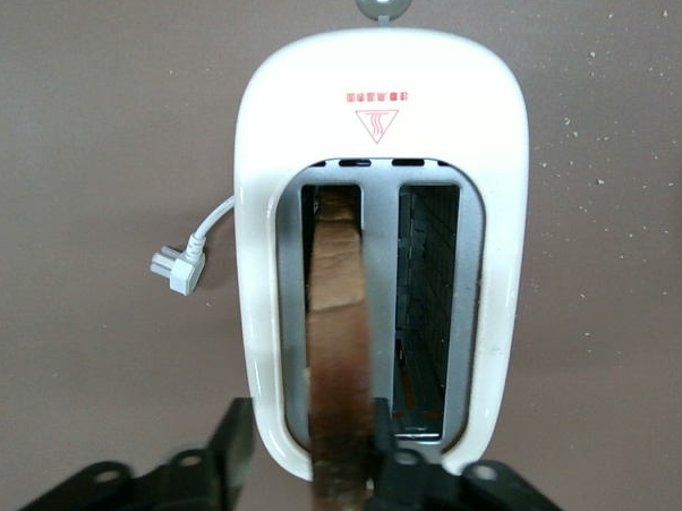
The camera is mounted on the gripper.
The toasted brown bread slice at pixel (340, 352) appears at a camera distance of 5.1 in.
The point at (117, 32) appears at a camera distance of 12.3 in.
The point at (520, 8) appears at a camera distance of 11.9 in.
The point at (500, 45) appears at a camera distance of 12.1 in.
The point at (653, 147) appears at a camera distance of 12.8 in.
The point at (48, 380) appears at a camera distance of 15.6 in.
